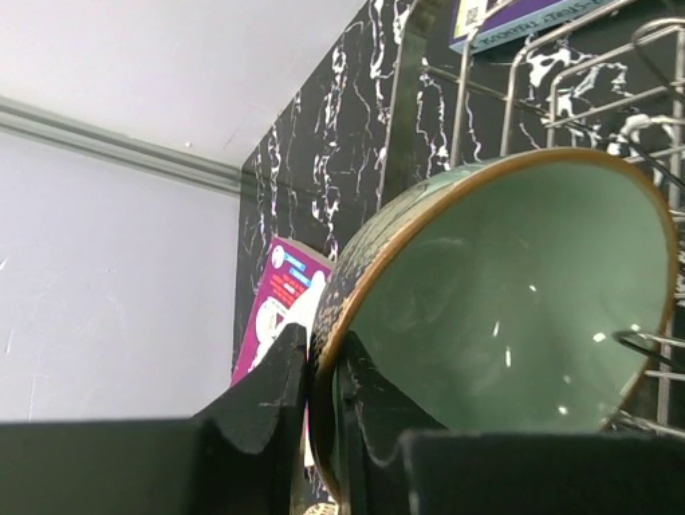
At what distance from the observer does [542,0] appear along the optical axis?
308 mm

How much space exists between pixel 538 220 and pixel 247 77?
53.8cm

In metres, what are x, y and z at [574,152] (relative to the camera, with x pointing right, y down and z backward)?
(0.063, -0.028, -0.142)

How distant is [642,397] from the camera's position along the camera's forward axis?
22.9cm

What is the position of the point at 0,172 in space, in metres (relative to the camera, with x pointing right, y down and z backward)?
(-0.411, -0.102, -0.617)

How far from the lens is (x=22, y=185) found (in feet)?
2.048

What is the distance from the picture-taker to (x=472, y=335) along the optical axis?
18.8cm

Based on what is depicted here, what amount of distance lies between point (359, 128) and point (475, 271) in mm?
344

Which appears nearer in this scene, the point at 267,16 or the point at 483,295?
the point at 483,295

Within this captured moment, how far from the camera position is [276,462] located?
6.4cm

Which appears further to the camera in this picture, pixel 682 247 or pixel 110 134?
pixel 110 134

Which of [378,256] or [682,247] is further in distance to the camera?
[682,247]

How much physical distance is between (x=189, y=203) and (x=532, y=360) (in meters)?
0.636

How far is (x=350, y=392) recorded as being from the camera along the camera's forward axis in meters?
0.098

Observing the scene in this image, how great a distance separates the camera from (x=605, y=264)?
0.561 ft

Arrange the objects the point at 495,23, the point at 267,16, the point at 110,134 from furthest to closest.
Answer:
the point at 110,134
the point at 267,16
the point at 495,23

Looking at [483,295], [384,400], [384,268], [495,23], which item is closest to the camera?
[384,400]

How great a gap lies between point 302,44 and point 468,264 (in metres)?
0.490

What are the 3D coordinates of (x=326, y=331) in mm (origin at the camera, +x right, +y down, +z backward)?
(-4, 18, -125)

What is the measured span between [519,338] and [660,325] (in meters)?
0.044

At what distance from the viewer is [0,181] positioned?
2.011 ft

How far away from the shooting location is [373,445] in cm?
6.9

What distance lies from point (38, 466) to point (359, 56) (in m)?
0.548
